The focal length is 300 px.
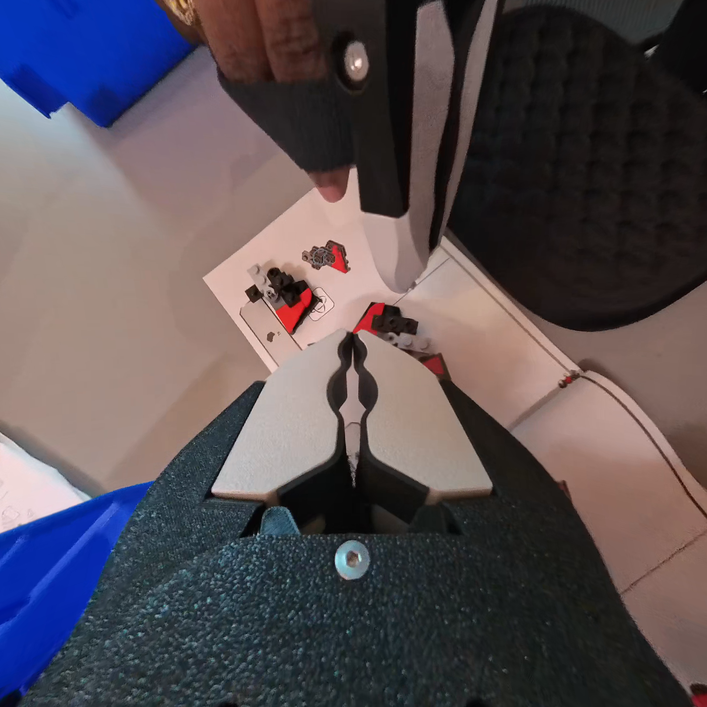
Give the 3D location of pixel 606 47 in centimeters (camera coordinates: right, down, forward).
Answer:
(13.1, -15.8, 15.4)

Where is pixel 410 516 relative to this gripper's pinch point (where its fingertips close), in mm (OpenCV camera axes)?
(14, 47, -74)

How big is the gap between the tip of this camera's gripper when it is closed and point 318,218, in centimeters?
8.8

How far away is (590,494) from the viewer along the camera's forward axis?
131mm

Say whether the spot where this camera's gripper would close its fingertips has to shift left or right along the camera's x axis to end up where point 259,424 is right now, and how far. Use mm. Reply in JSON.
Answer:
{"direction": "left", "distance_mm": 25}

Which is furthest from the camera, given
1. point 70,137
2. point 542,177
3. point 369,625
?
point 70,137

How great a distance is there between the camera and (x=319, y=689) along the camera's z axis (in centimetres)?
3.8

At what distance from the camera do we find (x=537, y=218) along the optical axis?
14.7cm

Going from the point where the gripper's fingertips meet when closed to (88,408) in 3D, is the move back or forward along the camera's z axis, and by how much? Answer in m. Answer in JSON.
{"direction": "forward", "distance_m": 0.042}

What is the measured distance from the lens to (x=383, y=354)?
0.11 m

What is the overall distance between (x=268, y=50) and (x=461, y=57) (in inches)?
2.14

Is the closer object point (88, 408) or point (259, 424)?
point (259, 424)

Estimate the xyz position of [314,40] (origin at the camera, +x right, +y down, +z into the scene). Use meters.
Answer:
(-0.009, -0.074, 0.070)

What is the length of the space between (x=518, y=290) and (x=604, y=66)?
0.12 m

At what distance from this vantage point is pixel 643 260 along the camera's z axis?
0.14 metres

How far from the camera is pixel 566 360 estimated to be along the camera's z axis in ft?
0.49

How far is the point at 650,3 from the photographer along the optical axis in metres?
0.22

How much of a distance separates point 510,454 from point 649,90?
0.20 metres

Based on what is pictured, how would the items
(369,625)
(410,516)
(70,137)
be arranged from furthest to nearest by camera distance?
(70,137), (410,516), (369,625)

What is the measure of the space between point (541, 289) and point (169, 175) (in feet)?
0.81

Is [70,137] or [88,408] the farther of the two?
[70,137]

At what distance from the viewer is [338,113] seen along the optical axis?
0.08m

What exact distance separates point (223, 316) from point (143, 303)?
0.06 m

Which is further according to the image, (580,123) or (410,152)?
(580,123)

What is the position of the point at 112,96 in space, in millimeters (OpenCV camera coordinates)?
(-170, -181, 209)

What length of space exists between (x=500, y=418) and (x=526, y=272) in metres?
0.07

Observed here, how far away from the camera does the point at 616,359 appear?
0.15 metres
